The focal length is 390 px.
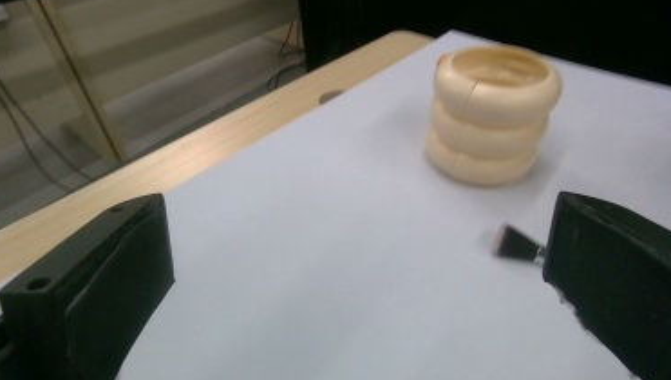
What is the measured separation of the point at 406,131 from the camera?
436mm

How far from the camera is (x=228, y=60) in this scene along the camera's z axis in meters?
1.80

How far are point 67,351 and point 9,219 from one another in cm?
163.4

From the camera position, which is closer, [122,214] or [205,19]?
[122,214]

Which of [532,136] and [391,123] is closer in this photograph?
[532,136]

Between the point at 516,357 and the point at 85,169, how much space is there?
162.0 centimetres

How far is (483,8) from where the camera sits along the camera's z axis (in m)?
1.07

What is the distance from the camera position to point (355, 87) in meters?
0.51

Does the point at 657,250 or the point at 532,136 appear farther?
the point at 532,136

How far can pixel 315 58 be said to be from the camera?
1.50 m

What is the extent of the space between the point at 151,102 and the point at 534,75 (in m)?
1.58

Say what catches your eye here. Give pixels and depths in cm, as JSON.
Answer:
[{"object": "holder", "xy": [492, 118], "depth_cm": 31.4}]

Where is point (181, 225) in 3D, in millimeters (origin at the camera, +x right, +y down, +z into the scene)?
(-136, 31, 340)

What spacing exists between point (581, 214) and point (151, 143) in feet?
5.67

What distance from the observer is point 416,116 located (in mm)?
458

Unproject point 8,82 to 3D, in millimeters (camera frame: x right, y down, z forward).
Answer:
(-966, -318, 1089)

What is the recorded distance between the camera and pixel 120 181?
0.41m

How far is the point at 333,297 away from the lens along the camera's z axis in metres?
0.29
